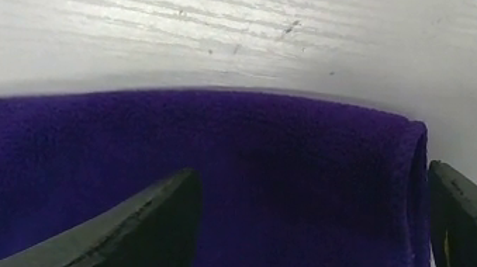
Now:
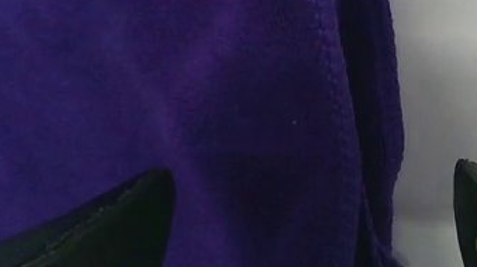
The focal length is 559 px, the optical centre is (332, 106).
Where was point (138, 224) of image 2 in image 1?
on the gripper
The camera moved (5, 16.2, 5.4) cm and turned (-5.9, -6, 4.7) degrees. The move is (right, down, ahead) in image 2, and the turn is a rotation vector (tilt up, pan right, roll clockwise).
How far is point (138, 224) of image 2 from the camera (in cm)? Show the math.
In image 1: it moves with the camera, so can't triangulate
Estimated depth ≈ 12.0 cm
